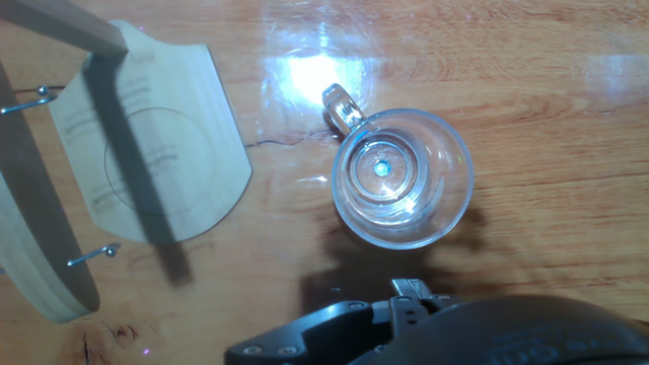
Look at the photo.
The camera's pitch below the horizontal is 85°.
